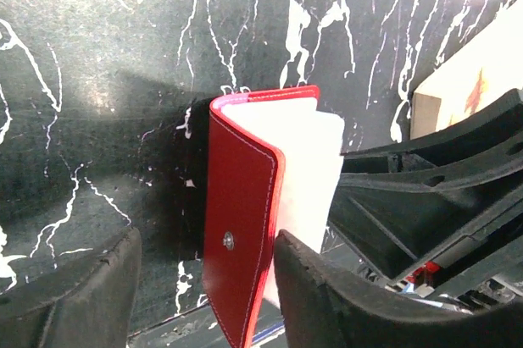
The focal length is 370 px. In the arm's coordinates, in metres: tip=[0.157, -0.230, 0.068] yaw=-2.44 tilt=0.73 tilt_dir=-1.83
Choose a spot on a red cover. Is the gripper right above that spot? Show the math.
Red cover: pixel (246, 162)
Going straight down, the gripper lands at: (144, 185)
Error right in the picture ~ 0.023 m
Error up in the picture ~ 0.025 m
Picture right, in the arm's axes = (cos(yaw), sin(yaw)) = (cos(-2.44), sin(-2.44)) = (-0.764, -0.645)
Picture up, in the arm's axes = (-sin(yaw), cos(yaw)) = (0.645, -0.764)
Move = error right * picture right + error up * picture up = 0.023 * (-0.764, -0.645) + 0.025 * (0.645, -0.764) = (-0.001, -0.034) m
Target = tip + move = (0.157, -0.230) + (-0.001, -0.034) = (0.156, -0.264) m
Distance to move = sqrt((-0.001)**2 + (-0.034)**2) = 0.034 m
Lined up (within 0.02 m)? 0.034 >= 0.02, so no
